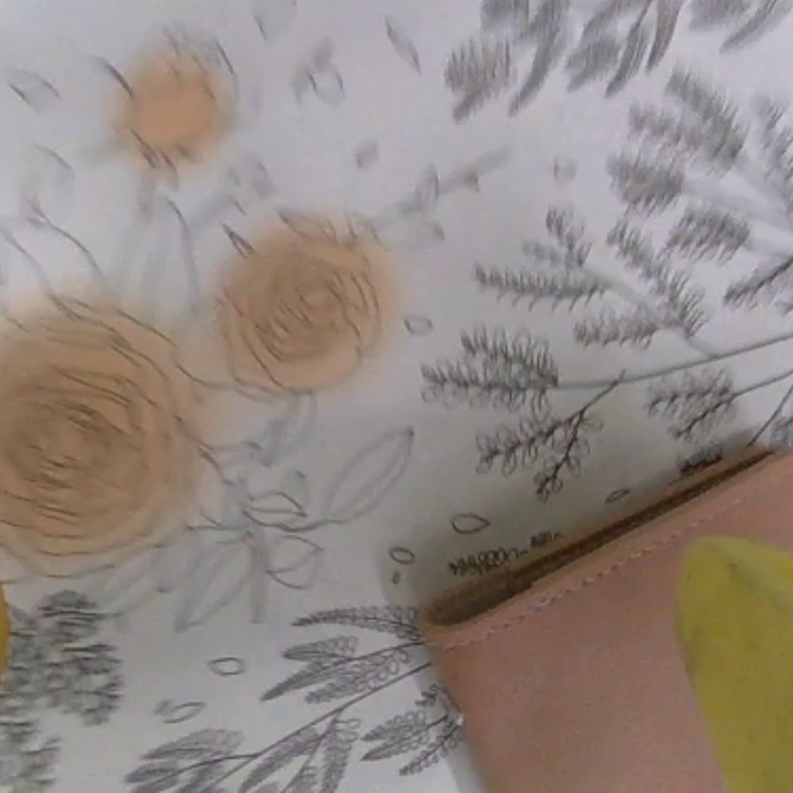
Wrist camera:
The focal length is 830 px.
Looking down the gripper's axis, how far ahead of the tips is the card holder at (x=555, y=650)? A rough figure will do. Approximately 1 in
Is the card holder at (x=555, y=650) on the gripper's line, within 1.4 in? Nope
